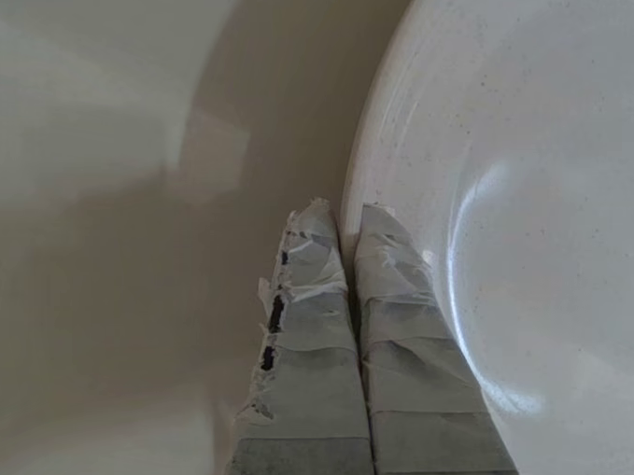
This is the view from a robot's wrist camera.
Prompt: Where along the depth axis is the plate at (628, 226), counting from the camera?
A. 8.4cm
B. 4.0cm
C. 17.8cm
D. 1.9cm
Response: C

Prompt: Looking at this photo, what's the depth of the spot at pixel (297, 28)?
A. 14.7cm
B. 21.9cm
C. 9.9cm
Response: A

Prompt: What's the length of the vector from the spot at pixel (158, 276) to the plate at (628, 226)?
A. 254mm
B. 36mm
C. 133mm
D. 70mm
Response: C

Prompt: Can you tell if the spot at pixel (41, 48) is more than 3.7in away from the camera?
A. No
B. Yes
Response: B

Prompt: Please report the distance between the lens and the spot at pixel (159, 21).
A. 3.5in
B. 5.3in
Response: B

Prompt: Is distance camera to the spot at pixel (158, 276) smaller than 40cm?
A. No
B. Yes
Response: B

